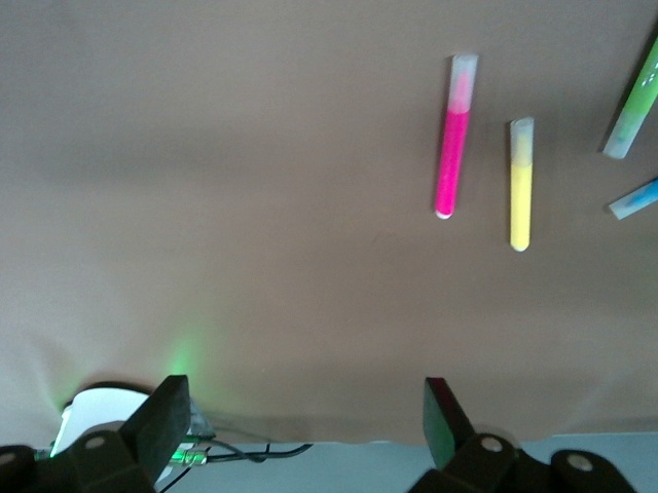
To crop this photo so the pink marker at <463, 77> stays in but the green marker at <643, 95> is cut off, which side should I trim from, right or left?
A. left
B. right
B
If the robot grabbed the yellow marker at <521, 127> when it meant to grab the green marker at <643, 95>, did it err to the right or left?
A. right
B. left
B
